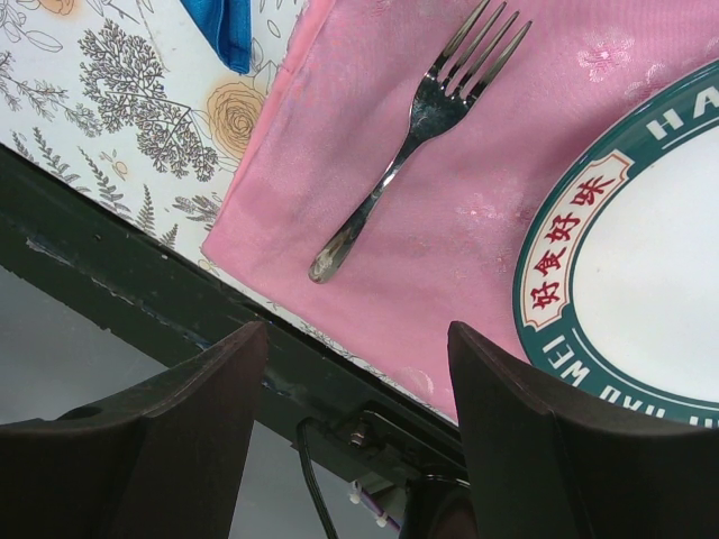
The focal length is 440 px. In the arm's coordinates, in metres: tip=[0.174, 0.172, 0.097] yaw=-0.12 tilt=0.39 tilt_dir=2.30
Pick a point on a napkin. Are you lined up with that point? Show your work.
Napkin: at (430, 263)
Where the gripper would land: (408, 220)
Offset right in the picture ~ 0.012 m
Offset up in the picture ~ -0.024 m
Picture right, in the arm's axes = (cos(yaw), sin(yaw)) = (cos(-0.12), sin(-0.12)) = (0.993, -0.120)
Picture up, in the arm's axes = (-sin(yaw), cos(yaw)) = (0.120, 0.993)
Move = offset right * picture right + offset up * picture up = 0.012 * (0.993, -0.120) + (-0.024) * (0.120, 0.993) = (0.009, -0.025) m
New position = tip + move = (0.174, 0.172) + (0.009, -0.025) = (0.183, 0.147) m
Distance to move = sqrt(0.009**2 + (-0.025)**2) = 0.027 m
Lined up (within 0.02 m)? 0.027 >= 0.02, so no
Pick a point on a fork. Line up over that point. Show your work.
Fork: at (435, 112)
Where the gripper would land: (408, 220)
Offset right in the picture ~ 0.008 m
Offset up in the picture ~ 0.051 m
Picture right, in the arm's axes = (cos(yaw), sin(yaw)) = (cos(-0.12), sin(-0.12)) = (0.993, -0.120)
Picture up, in the arm's axes = (-sin(yaw), cos(yaw)) = (0.120, 0.993)
Move = offset right * picture right + offset up * picture up = 0.008 * (0.993, -0.120) + 0.051 * (0.120, 0.993) = (0.014, 0.050) m
New position = tip + move = (0.174, 0.172) + (0.014, 0.050) = (0.188, 0.222) m
Distance to move = sqrt(0.014**2 + 0.050**2) = 0.052 m
Lined up already (within 0.02 m)? 0.052 >= 0.02, so no
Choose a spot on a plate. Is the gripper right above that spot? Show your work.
Plate: at (618, 275)
Where the gripper would land: (408, 220)
Offset right in the picture ~ 0.096 m
Offset up in the picture ~ -0.011 m
Picture right, in the arm's axes = (cos(yaw), sin(yaw)) = (cos(-0.12), sin(-0.12)) = (0.993, -0.120)
Picture up, in the arm's axes = (-sin(yaw), cos(yaw)) = (0.120, 0.993)
Move = offset right * picture right + offset up * picture up = 0.096 * (0.993, -0.120) + (-0.011) * (0.120, 0.993) = (0.094, -0.022) m
New position = tip + move = (0.174, 0.172) + (0.094, -0.022) = (0.268, 0.150) m
Distance to move = sqrt(0.094**2 + (-0.022)**2) = 0.097 m
Lined up (within 0.02 m)? 0.097 >= 0.02, so no
